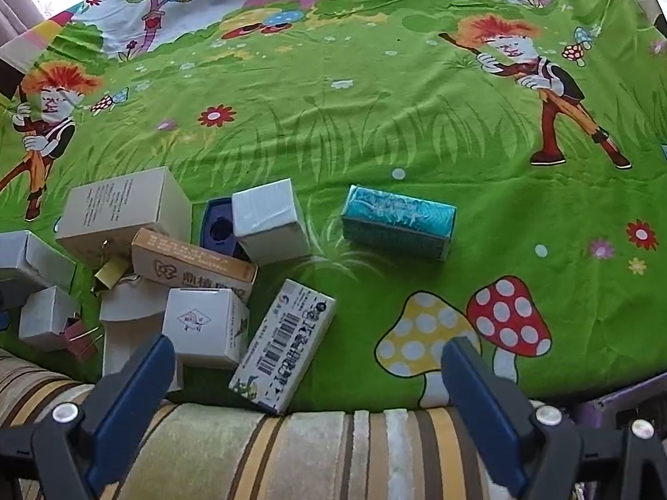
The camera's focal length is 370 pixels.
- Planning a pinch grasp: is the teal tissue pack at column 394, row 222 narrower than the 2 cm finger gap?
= No
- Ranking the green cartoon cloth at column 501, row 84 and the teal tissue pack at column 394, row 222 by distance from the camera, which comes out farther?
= green cartoon cloth
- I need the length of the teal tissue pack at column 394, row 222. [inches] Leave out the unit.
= 2.7
